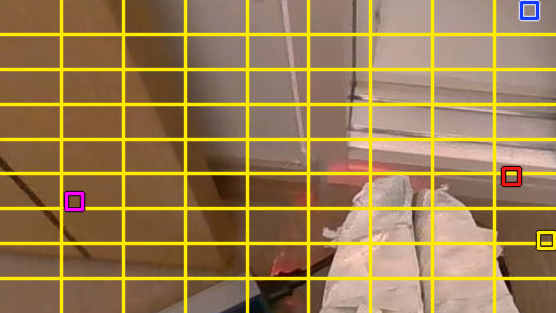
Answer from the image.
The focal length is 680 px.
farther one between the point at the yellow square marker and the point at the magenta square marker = the point at the yellow square marker
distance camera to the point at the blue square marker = 83.6 cm
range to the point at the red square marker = 75.6 cm
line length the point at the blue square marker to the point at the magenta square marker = 58.4 cm
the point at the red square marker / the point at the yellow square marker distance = 8.7 cm
